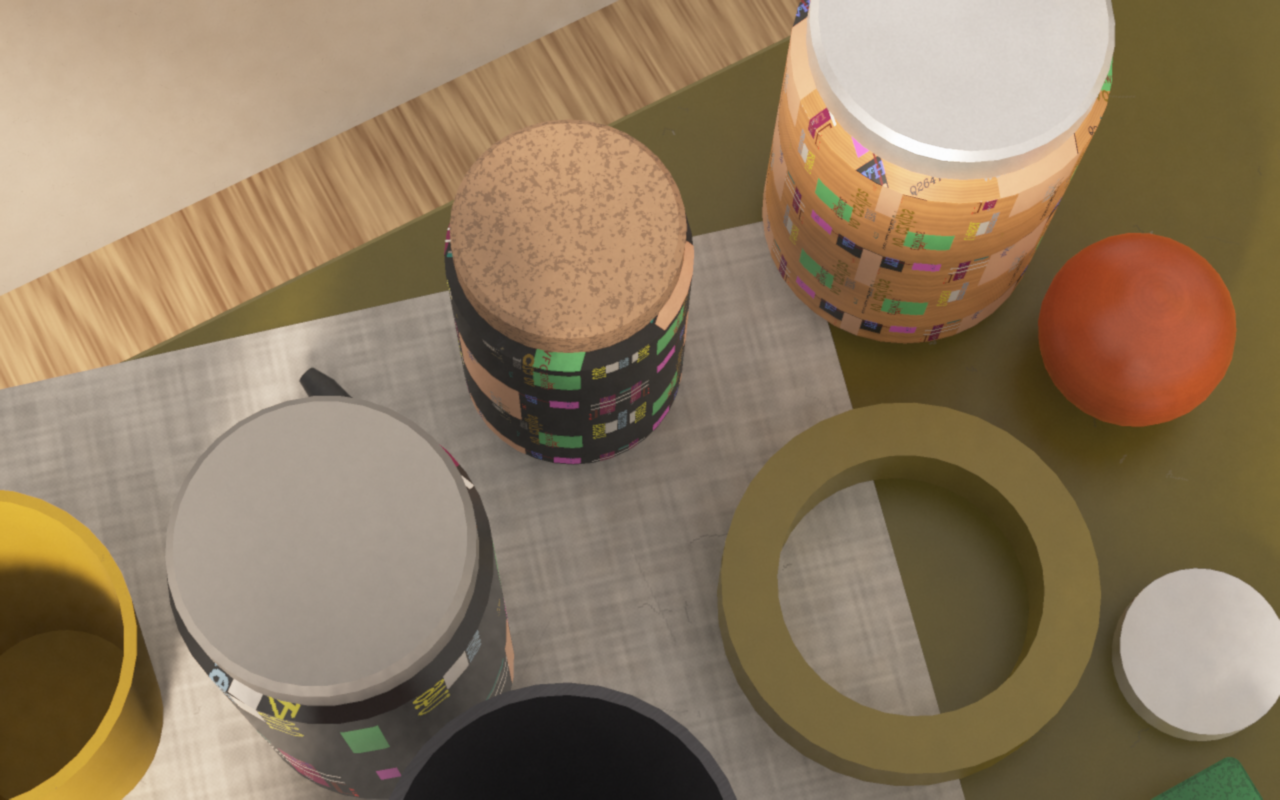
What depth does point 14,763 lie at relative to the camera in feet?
2.031

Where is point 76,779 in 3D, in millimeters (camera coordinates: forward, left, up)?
(532, 138, -93)

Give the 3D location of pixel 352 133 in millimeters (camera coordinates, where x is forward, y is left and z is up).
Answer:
(1413, 186, 173)

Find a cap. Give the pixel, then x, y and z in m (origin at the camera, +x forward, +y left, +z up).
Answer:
(1198, 654), at (0.627, -0.161, -0.073)

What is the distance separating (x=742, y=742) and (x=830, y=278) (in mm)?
137

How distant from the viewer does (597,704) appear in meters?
0.523

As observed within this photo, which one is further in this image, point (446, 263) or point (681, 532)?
point (681, 532)

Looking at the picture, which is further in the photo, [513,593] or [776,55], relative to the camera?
[776,55]

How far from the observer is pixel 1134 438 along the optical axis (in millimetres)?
659

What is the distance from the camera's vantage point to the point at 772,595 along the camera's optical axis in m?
0.617

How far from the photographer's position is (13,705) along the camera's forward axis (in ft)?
2.048

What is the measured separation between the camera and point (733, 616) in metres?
0.615

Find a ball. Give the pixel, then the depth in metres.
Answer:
(1137,329), 0.612 metres

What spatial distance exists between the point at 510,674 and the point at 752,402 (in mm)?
114

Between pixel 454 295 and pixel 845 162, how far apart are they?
10.8 centimetres

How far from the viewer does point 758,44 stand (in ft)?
4.718

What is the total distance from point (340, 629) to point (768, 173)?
230 millimetres

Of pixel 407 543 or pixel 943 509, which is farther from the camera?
pixel 943 509

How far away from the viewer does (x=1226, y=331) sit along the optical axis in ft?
2.040
